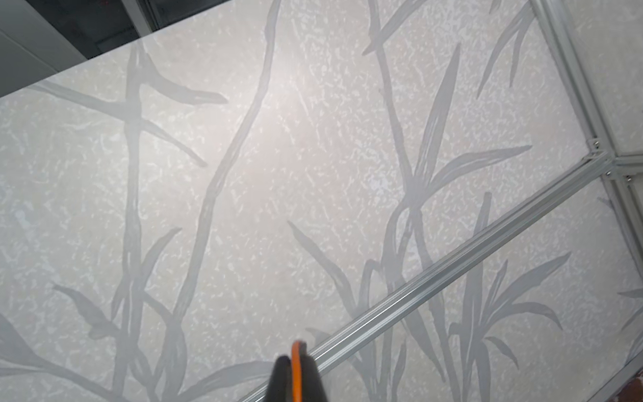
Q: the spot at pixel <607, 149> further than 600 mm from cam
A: yes
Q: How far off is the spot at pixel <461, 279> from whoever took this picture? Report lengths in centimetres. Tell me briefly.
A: The distance between the lens and the spot at pixel <461, 279> is 68.6 cm.
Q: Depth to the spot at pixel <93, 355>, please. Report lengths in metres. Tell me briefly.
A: The spot at pixel <93, 355> appears at a camera distance of 0.496 m.
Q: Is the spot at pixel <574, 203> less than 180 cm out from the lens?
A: yes
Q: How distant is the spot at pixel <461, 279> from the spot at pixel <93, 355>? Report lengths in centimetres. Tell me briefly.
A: Going straight from the spot at pixel <93, 355> to the spot at pixel <461, 279> covers 63.5 cm.
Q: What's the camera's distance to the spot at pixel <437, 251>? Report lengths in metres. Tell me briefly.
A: The camera is separated from the spot at pixel <437, 251> by 0.668 m.
